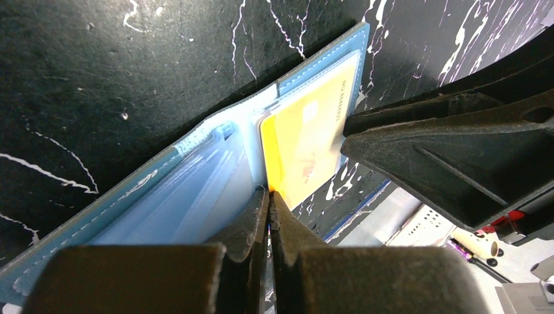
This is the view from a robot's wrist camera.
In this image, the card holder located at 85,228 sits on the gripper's left.
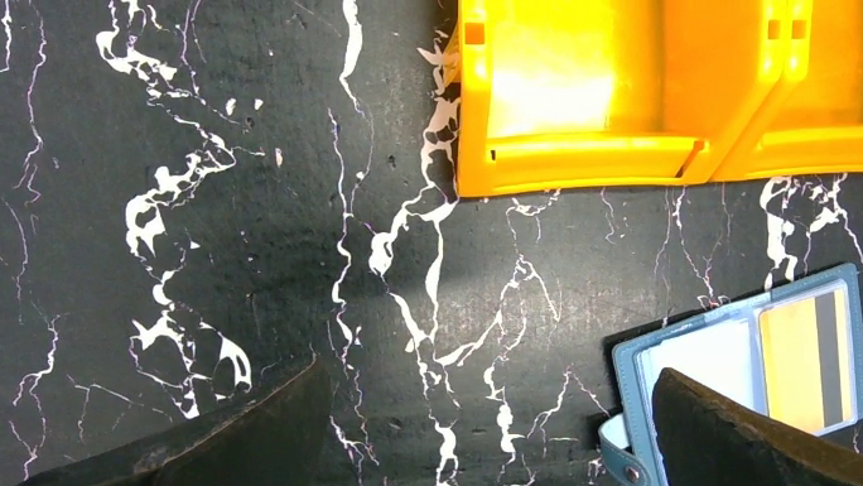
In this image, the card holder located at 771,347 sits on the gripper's right.
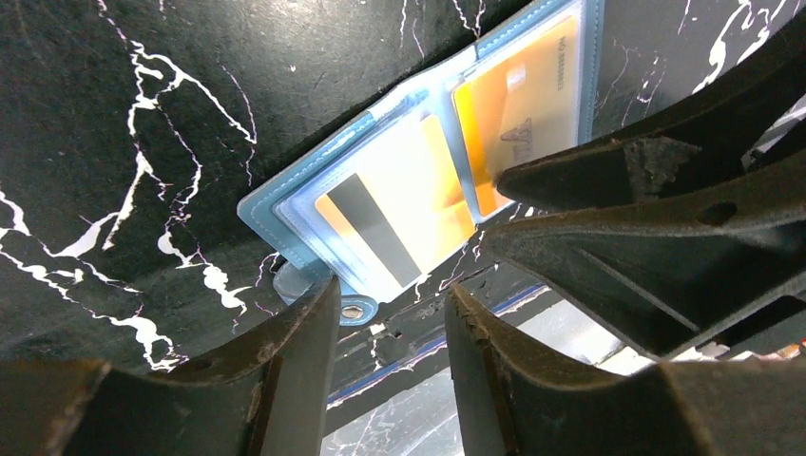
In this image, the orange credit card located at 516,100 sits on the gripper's right.
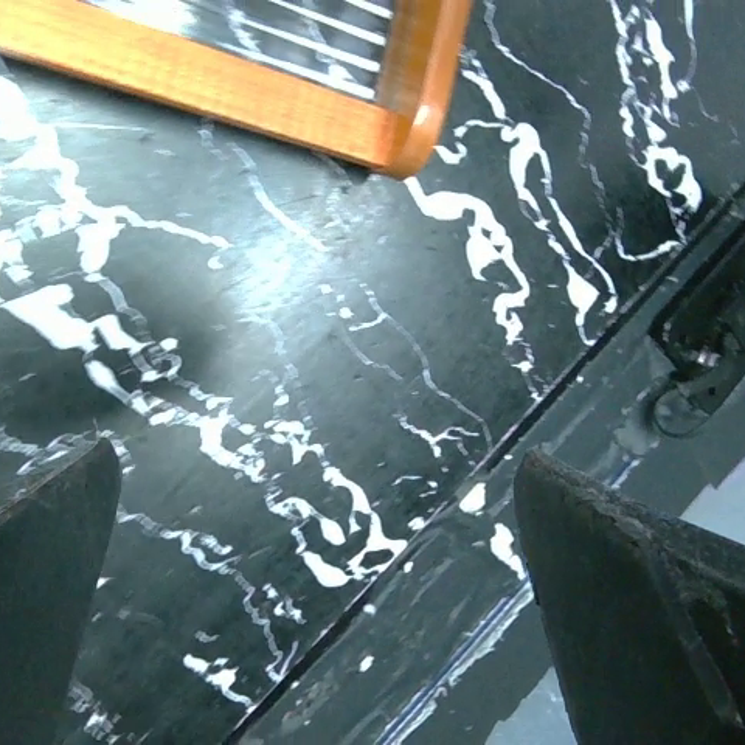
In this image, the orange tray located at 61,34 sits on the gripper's left.
